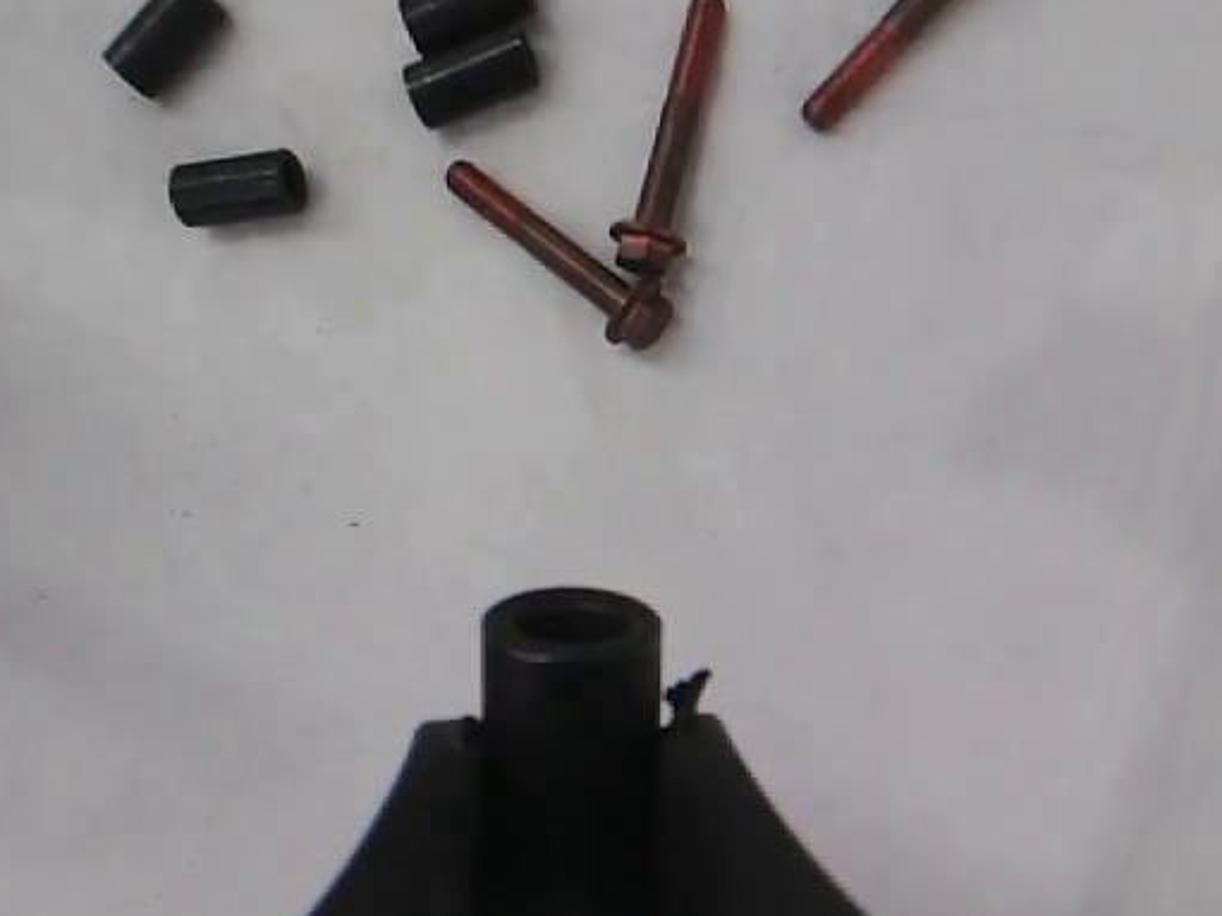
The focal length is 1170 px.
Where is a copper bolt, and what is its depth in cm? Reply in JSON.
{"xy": [637, 309], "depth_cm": 30.2}
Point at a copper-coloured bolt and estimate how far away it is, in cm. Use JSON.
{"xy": [649, 240], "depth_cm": 30.5}
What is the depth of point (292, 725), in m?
0.33
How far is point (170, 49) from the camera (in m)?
0.34
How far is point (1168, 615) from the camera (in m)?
0.29
